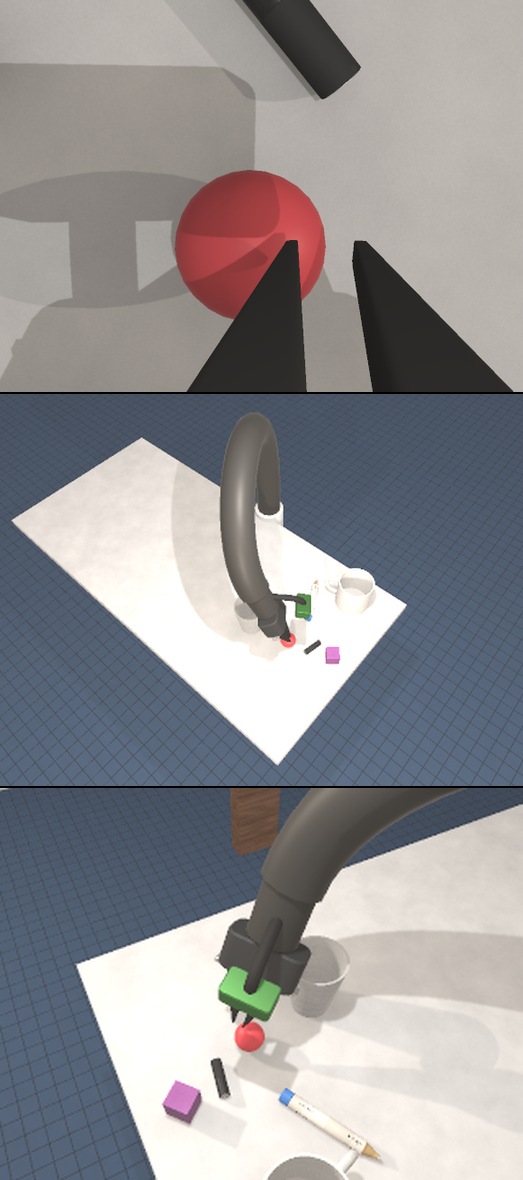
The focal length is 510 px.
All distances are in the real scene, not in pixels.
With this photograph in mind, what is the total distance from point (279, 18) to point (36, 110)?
73mm

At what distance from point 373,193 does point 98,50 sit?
0.301 feet

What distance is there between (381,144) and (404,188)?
1.6 cm

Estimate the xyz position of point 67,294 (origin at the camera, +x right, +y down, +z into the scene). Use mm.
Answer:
(-58, 29, 151)

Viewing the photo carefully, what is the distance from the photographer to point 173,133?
0.149 meters

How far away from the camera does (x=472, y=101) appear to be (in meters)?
0.158

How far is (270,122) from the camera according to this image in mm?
152

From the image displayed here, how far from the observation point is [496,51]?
0.515 feet

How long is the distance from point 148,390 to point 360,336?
6.9 centimetres

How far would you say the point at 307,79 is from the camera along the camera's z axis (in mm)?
143

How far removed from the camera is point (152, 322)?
0.154 meters

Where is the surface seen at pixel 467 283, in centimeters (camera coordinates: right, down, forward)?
(6.8, 2.9, 16.5)

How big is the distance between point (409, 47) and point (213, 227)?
8.6 centimetres

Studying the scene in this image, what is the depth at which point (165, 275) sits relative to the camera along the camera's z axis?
0.503ft

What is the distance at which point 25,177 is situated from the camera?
0.477 feet

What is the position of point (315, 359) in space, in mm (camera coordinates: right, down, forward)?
(17, 53, 162)

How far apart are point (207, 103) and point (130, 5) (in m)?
0.034

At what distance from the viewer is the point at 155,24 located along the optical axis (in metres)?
0.145
